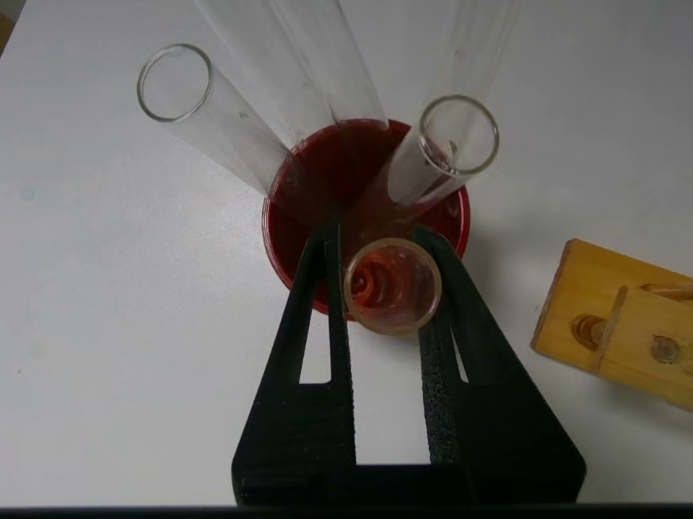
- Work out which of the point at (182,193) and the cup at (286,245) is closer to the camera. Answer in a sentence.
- The cup at (286,245) is in front.
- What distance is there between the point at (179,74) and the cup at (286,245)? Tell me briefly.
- About 18.1 cm apart.
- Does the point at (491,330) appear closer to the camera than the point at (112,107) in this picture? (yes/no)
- Yes.
